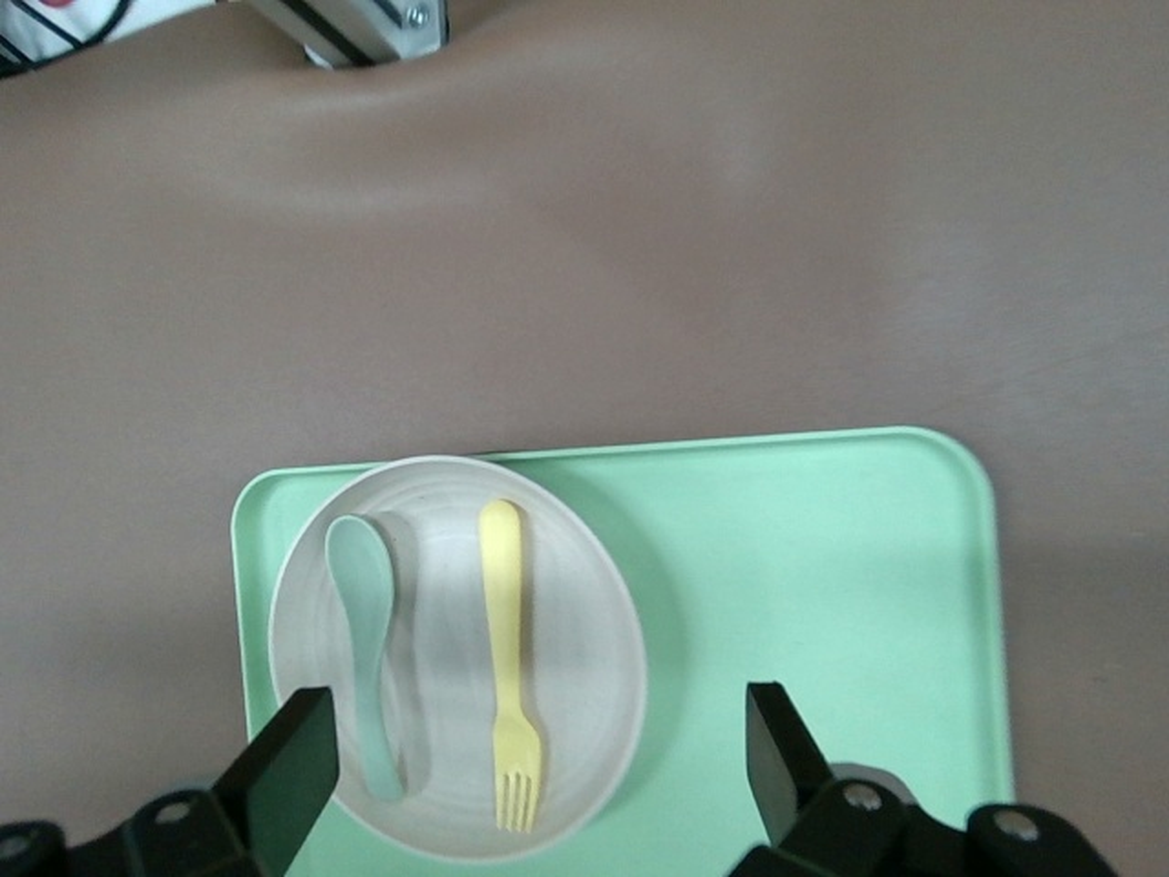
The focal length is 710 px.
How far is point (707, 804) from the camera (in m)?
0.333
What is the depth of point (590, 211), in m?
0.346
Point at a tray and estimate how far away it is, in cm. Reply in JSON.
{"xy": [822, 549], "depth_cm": 31.8}
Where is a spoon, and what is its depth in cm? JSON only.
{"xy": [364, 640], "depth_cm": 36.2}
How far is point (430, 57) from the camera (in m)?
0.366
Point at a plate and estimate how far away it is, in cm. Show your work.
Position in the image: (585, 640)
Endpoints: (355, 481), (565, 834)
Size in pixels = √((565 - 355)² + (834 - 481)²) = 411 px
Physical size ≈ 20.0 cm
Distance = focal length × physical size / size in pixels = 710 × 20.0 / 411 = 34.5 cm
